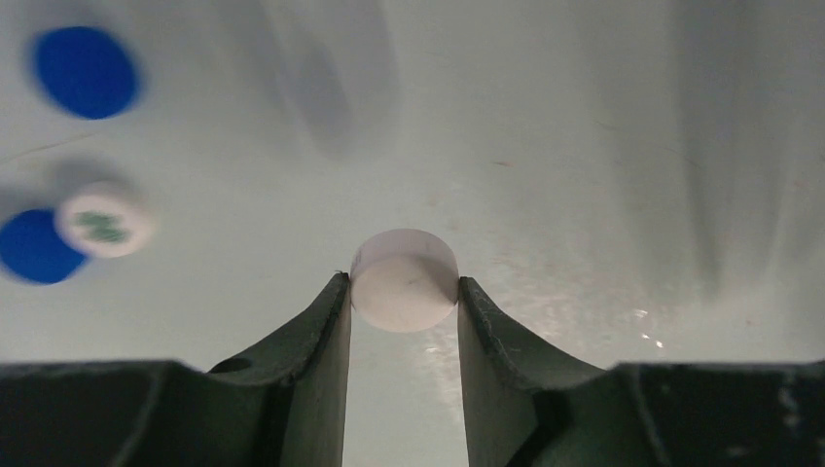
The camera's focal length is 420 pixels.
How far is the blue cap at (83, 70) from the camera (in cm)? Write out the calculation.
Physical size ≈ 3.0 cm
Endpoints: (54, 100), (115, 40)
Size in pixels = √((115 - 54)² + (100 - 40)²) = 86 px
Depth = focal length · physical size / size in pixels = 420 · 3.0 / 86 = 14.7 cm
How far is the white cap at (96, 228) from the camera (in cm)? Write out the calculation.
Physical size ≈ 3.1 cm
Endpoints: (72, 246), (137, 199)
Size in pixels = √((137 - 72)² + (246 - 199)²) = 80 px
Depth = focal length · physical size / size in pixels = 420 · 3.1 / 80 = 16.3 cm
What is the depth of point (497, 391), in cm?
6.8
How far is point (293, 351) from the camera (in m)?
0.08
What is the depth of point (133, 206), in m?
0.17
